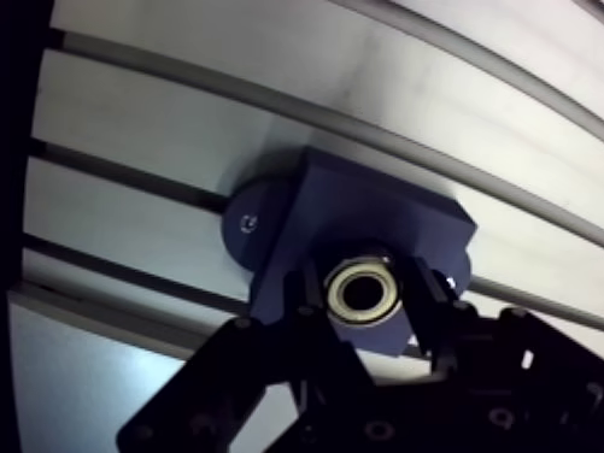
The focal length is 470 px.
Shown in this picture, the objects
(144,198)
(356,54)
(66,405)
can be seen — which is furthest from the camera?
(66,405)

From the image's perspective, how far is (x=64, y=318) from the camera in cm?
20.9

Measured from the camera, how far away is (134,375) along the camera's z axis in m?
0.225

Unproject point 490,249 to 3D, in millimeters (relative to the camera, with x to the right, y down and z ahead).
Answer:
(93, 11, 216)

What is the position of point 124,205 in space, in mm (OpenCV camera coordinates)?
(-79, -10, 196)

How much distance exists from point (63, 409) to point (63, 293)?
0.082 meters

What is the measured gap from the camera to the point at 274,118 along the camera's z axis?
182 millimetres

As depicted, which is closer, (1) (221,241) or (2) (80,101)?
(2) (80,101)

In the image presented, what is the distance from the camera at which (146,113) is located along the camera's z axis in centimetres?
17.8

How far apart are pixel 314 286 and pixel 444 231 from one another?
6.3 centimetres

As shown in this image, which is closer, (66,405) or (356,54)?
(356,54)

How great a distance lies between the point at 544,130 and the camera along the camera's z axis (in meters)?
0.189

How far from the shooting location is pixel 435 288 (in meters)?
0.150

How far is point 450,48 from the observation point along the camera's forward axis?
0.177 m

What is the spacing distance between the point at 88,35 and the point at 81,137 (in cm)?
4.4

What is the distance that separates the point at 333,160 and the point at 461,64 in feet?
0.222

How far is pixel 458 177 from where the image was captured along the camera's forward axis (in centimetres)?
20.3
